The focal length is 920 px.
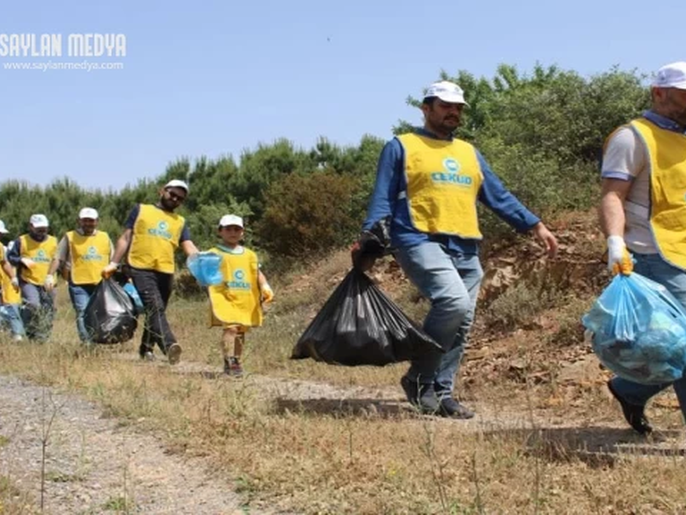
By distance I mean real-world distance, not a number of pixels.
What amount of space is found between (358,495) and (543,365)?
3354mm

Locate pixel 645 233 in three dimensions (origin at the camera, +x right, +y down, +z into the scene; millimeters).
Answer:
(1352, -106, 4052)

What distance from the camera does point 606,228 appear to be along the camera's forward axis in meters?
4.00

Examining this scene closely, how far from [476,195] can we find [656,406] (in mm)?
1597

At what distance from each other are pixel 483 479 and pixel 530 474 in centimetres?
20

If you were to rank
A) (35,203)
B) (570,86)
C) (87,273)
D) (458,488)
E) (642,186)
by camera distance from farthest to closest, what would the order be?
(35,203)
(570,86)
(87,273)
(642,186)
(458,488)

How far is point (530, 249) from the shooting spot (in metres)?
9.00

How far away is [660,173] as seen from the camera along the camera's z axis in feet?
13.2

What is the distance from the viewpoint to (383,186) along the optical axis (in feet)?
16.8

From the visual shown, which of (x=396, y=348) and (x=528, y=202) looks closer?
(x=396, y=348)

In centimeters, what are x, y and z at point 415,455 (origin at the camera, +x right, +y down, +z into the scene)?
(30, 82, 378)

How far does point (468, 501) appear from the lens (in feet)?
10.3

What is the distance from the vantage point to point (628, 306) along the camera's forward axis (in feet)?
12.1

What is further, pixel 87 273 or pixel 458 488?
pixel 87 273

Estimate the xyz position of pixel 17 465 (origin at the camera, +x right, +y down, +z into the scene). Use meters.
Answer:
(-1.39, 0.89, 3.99)

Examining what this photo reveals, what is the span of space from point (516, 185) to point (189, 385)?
217 inches

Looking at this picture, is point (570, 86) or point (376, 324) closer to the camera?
point (376, 324)

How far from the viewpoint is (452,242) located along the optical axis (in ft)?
16.9

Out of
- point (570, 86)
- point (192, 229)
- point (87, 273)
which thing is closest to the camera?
point (87, 273)

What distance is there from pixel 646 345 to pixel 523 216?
75.2 inches

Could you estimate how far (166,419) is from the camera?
468 centimetres

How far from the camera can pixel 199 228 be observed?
2330cm

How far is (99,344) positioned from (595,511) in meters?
5.93
